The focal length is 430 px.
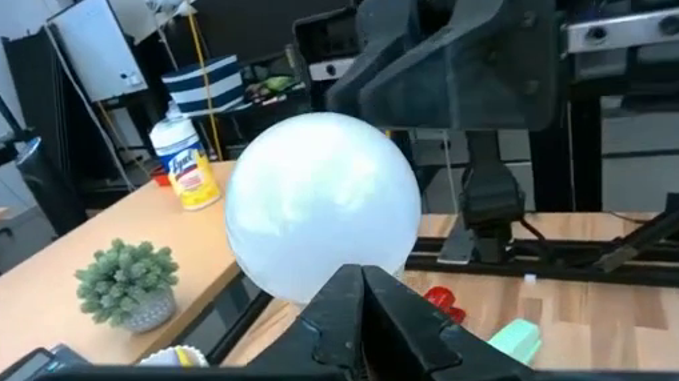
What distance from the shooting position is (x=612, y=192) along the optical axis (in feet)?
6.93

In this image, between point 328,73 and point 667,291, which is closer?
point 328,73

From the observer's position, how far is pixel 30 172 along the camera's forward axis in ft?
5.18

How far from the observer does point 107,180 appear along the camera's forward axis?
4.01 metres

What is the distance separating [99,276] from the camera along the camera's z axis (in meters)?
0.61

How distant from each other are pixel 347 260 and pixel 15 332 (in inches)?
37.18

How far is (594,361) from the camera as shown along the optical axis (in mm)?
503

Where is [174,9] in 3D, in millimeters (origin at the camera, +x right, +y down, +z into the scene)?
(-1348, -1466, 3483)

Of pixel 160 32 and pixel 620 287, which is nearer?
pixel 620 287

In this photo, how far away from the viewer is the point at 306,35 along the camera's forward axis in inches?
8.97

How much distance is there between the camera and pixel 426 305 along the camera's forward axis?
80 millimetres

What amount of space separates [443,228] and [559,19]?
0.70m

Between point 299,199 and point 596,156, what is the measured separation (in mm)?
1392

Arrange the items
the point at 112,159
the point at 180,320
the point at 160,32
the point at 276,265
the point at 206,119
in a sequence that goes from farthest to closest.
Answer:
the point at 112,159
the point at 160,32
the point at 206,119
the point at 180,320
the point at 276,265

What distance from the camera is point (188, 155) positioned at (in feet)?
3.44

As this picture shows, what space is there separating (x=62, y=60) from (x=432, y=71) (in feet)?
13.32

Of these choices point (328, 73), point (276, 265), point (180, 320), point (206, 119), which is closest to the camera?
point (276, 265)

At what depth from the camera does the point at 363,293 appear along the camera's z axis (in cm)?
8.8

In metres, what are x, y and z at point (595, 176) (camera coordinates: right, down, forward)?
(0.747, -0.040, 1.303)

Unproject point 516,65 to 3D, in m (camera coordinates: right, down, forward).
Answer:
(0.061, -0.043, 0.155)

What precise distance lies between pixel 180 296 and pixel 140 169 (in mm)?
4009

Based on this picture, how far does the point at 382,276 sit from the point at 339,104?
0.212 ft
